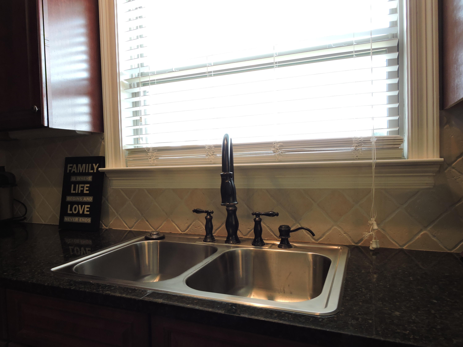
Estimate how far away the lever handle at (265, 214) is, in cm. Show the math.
Opposite edges: (252, 214), (278, 213)
Physical size ≈ 9.7 cm
Size in the image = √((278 − 252)² + (214 − 213)²) = 26 px
Focal length ≈ 320 px
Distance = focal length × physical size ÷ size in the image = 320 × 9.7 ÷ 26 = 119.4 cm
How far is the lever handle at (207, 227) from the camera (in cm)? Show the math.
Opposite edges: (202, 209), (205, 241)
Physical size ≈ 12.9 cm
Size in the image = √((205 − 202)² + (241 − 209)²) = 32 px
Distance = focal length × physical size ÷ size in the image = 320 × 12.9 ÷ 32 = 129.0 cm
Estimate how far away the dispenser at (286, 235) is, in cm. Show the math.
Opposite edges: (279, 234), (314, 235)
Physical size ≈ 12.4 cm
Size in the image = √((314 − 279)² + (235 − 234)²) = 35 px
Distance = focal length × physical size ÷ size in the image = 320 × 12.4 ÷ 35 = 113.4 cm
